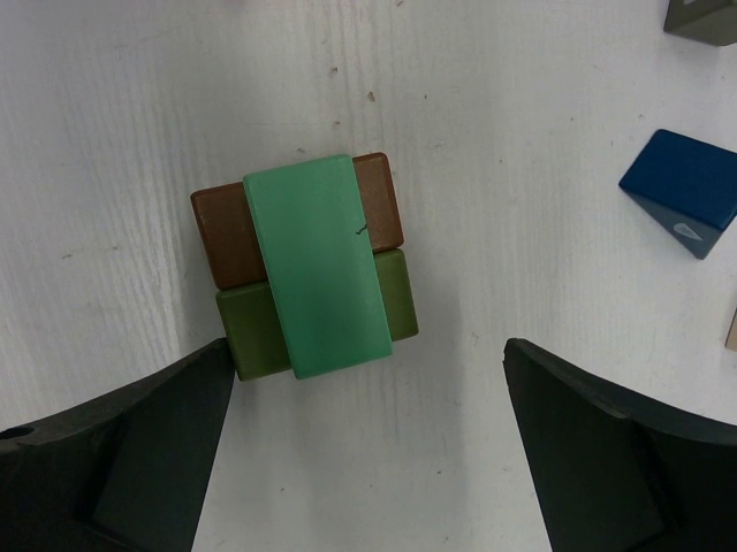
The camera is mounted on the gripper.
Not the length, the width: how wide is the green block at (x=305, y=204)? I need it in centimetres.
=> Something like 2.9 centimetres.
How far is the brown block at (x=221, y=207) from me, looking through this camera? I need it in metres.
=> 0.130 metres, roughly.
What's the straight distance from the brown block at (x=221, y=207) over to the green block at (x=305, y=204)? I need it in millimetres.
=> Roughly 27 millimetres.
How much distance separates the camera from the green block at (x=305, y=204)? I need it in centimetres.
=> That's 12.2 centimetres.
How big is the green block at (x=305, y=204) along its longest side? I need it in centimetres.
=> It comes to about 5.8 centimetres.
